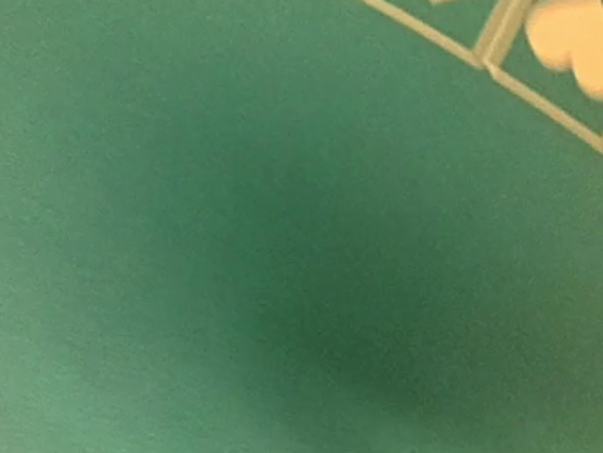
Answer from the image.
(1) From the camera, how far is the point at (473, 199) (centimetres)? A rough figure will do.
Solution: roughly 16 cm
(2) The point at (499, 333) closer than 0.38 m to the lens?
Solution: yep
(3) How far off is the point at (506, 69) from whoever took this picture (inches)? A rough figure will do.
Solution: roughly 6 in
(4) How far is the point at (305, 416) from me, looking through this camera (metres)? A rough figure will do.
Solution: roughly 0.15 m
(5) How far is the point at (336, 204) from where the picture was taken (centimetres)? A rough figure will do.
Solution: roughly 16 cm
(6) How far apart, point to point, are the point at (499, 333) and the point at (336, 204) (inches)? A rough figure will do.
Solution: roughly 2 in
